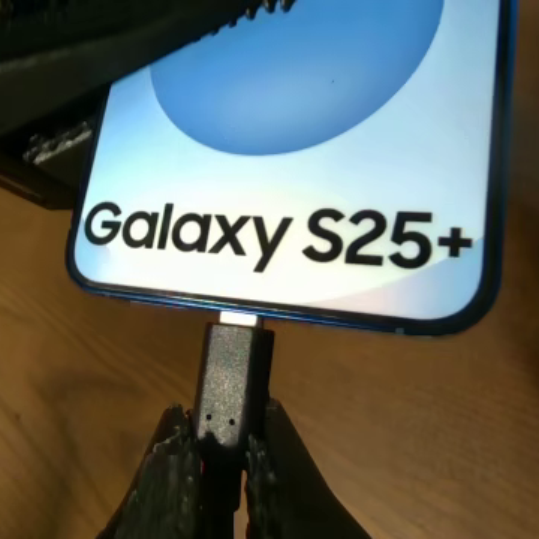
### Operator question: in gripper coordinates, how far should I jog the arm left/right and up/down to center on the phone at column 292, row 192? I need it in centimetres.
Right by 1.4 centimetres and up by 4.9 centimetres.

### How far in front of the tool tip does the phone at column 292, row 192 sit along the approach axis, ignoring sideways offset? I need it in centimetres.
0.7 centimetres.

